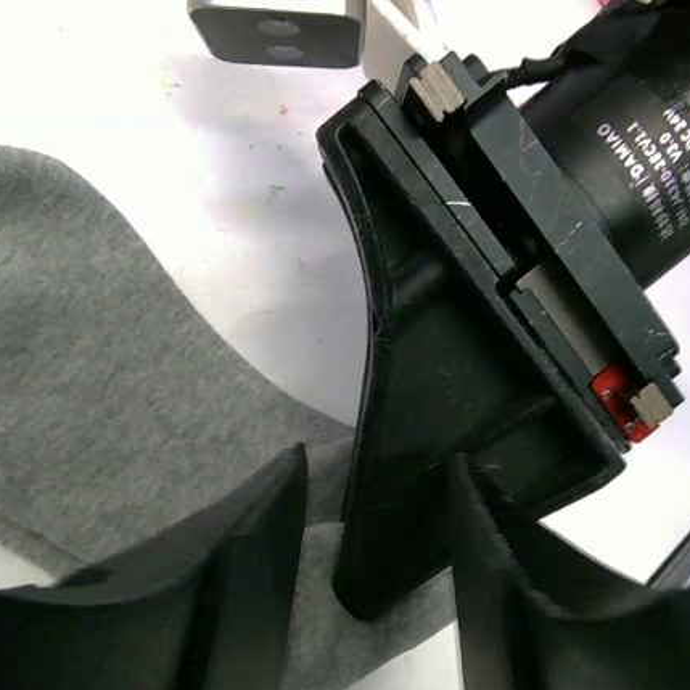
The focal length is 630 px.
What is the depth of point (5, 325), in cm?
15.7
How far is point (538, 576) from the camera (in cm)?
7.7
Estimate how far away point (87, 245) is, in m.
0.175
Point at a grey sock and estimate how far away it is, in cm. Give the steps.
Location: (69, 402)
Endpoints: (14, 547), (216, 333)
Apparent span = sqrt((216 - 14)**2 + (547 - 333)**2) = 294 px
Actual span ~ 8.1 cm
Depth = focal length * actual span / apparent span = 630 * 8.1 / 294 = 17.4 cm
